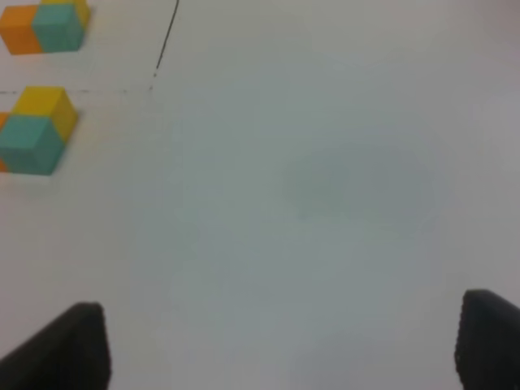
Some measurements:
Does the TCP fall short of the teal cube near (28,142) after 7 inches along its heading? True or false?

true

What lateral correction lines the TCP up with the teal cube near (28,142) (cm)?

Probably 20 centimetres to the left.

